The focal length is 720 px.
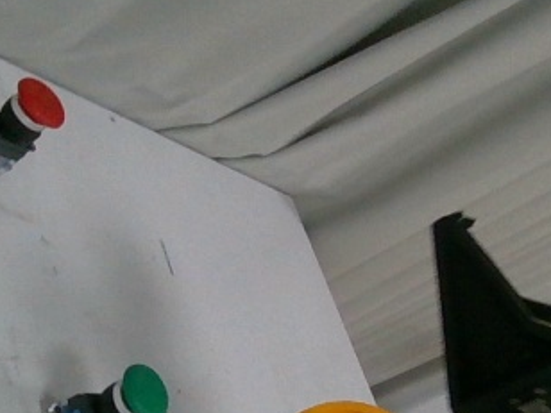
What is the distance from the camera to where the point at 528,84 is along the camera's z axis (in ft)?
3.005

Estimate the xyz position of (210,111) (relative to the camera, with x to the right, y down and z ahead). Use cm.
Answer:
(-6.7, -9.6, 76.7)

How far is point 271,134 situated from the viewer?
0.841 meters

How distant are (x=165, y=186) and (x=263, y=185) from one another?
0.279 m

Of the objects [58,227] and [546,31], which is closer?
[58,227]

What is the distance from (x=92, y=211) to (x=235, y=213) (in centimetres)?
28.2

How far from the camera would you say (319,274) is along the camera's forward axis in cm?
103.8

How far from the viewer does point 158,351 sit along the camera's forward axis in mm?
589

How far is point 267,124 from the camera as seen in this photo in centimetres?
81.7

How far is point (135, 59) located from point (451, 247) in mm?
459

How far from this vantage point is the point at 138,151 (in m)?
0.738

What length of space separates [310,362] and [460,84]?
1.200 feet

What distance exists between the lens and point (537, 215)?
3.903 feet

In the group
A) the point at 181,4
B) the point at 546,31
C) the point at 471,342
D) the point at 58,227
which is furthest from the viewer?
the point at 546,31

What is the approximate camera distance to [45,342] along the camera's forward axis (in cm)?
48.1

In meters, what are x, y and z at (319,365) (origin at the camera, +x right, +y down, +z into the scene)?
(0.054, 0.197, 0.867)

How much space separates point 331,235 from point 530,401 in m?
0.841

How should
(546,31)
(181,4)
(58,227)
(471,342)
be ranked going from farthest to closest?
(546,31)
(181,4)
(58,227)
(471,342)

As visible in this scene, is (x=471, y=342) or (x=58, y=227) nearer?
(x=471, y=342)

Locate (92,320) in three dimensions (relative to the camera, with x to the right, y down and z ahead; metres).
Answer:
(-0.138, 0.087, 0.536)

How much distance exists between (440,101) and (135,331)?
46.6 cm

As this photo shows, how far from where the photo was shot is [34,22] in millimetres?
576
